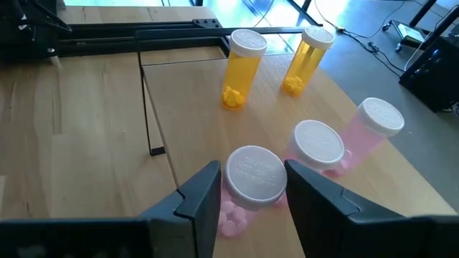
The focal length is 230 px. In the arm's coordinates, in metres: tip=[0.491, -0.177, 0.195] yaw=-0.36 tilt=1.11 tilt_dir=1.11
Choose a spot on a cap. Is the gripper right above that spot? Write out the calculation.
Cap: pixel (255, 175)
Going straight down, the gripper lands at: (256, 168)
Gap right in the image ~ -0.004 m
Gap up in the image ~ -0.010 m
Image right, in the arm's axes = (cos(yaw), sin(yaw)) = (cos(-0.36), sin(-0.36)) = (0.936, -0.352)
Image up, in the arm's axes = (-sin(yaw), cos(yaw)) = (0.352, 0.936)
Move = gap right * image right + gap up * image up = -0.004 * (0.936, -0.352) + (-0.010) * (0.352, 0.936) = (-0.007, -0.008) m
Target = tip + move = (0.491, -0.177) + (-0.007, -0.008) = (0.484, -0.185) m
Distance to move = sqrt((-0.007)**2 + (-0.008)**2) = 0.011 m
Lined up (within 0.02 m)? 0.011 < 0.02, so yes
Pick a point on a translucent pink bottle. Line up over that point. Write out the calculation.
Translucent pink bottle: pixel (314, 149)
Going straight down, the gripper lands at: (256, 168)
Gap right in the image ~ 0.025 m
Gap up in the image ~ 0.006 m
Image right, in the arm's axes = (cos(yaw), sin(yaw)) = (cos(-0.36), sin(-0.36)) = (0.936, -0.352)
Image up, in the arm's axes = (-sin(yaw), cos(yaw)) = (0.352, 0.936)
Move = gap right * image right + gap up * image up = 0.025 * (0.936, -0.352) + 0.006 * (0.352, 0.936) = (0.026, -0.003) m
Target = tip + move = (0.491, -0.177) + (0.026, -0.003) = (0.517, -0.180) m
Distance to move = sqrt(0.026**2 + (-0.003)**2) = 0.026 m
Lined up before moving (within 0.02 m)? 0.026 >= 0.02, so no
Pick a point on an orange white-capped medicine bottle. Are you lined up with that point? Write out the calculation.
Orange white-capped medicine bottle: pixel (318, 39)
Going straight down, the gripper lands at: (256, 168)
Gap right in the image ~ 0.054 m
Gap up in the image ~ 0.117 m
Image right, in the arm's axes = (cos(yaw), sin(yaw)) = (cos(-0.36), sin(-0.36)) = (0.936, -0.352)
Image up, in the arm's axes = (-sin(yaw), cos(yaw)) = (0.352, 0.936)
Move = gap right * image right + gap up * image up = 0.054 * (0.936, -0.352) + 0.117 * (0.352, 0.936) = (0.092, 0.091) m
Target = tip + move = (0.491, -0.177) + (0.092, 0.091) = (0.583, -0.086) m
Distance to move = sqrt(0.092**2 + 0.091**2) = 0.129 m
Lined up (within 0.02 m)? 0.129 >= 0.02, so no
